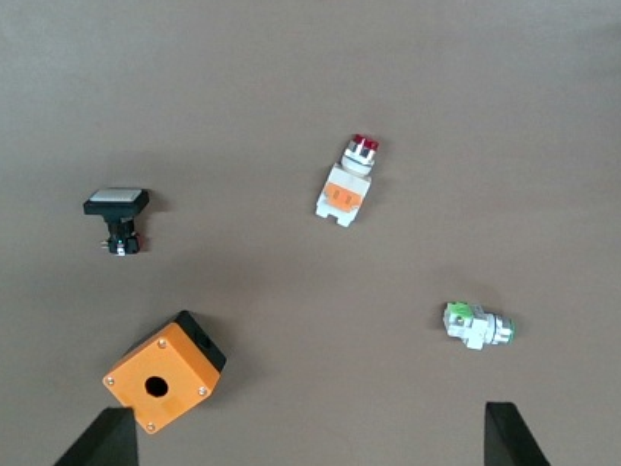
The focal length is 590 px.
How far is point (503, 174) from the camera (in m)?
0.554
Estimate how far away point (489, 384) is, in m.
0.603
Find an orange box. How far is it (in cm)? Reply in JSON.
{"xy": [169, 372], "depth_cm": 52.5}
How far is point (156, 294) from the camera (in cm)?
58.9
